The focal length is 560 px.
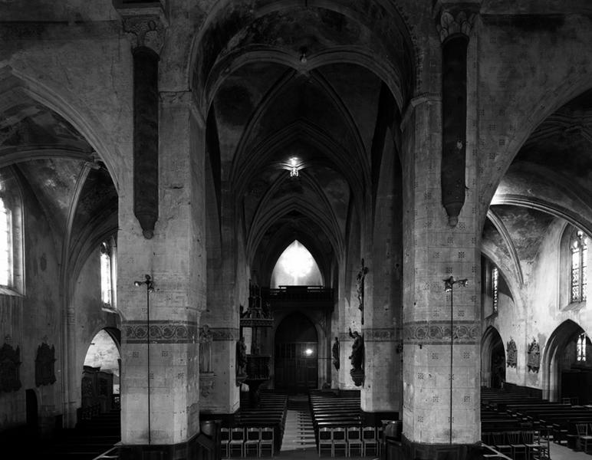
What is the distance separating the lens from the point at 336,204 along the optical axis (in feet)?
90.5

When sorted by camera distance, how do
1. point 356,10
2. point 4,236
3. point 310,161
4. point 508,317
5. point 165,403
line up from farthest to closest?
point 508,317, point 310,161, point 4,236, point 356,10, point 165,403

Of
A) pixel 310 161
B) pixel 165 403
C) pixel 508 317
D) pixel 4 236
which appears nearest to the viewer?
pixel 165 403

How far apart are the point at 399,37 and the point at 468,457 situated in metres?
8.39

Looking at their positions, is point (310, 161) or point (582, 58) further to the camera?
point (310, 161)

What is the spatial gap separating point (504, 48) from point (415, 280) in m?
4.94

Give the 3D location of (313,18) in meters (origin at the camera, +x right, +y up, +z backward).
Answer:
(0.42, 5.10, -13.56)

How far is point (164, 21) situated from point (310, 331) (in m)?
32.3

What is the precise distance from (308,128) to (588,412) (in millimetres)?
14307

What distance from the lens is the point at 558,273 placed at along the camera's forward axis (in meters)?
25.3

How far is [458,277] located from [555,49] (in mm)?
4952

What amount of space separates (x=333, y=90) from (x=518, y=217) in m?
12.9

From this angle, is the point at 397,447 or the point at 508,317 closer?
the point at 397,447

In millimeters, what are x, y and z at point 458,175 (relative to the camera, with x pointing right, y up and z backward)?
(3081, 1027, -10672)

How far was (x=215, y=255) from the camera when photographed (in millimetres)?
19688

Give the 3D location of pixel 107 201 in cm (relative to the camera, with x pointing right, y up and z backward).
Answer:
(-712, 109, -2123)

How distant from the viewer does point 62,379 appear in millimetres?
20922

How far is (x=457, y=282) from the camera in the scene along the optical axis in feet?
34.9

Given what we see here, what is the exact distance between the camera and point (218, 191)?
19.2m

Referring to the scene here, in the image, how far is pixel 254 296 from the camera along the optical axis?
25578 mm

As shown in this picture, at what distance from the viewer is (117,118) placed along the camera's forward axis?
11.1m

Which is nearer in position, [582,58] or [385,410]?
[582,58]

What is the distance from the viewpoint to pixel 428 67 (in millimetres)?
11031
